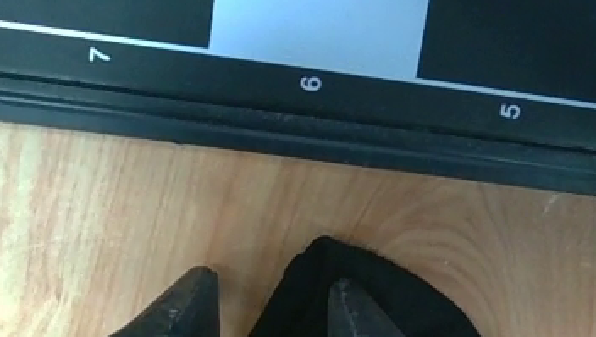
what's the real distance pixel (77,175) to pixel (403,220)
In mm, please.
67mm

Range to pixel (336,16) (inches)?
4.8in

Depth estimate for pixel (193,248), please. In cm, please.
15.0cm

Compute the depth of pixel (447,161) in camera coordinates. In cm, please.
12.7cm

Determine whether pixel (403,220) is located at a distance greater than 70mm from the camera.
yes

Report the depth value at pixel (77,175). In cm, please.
14.5cm

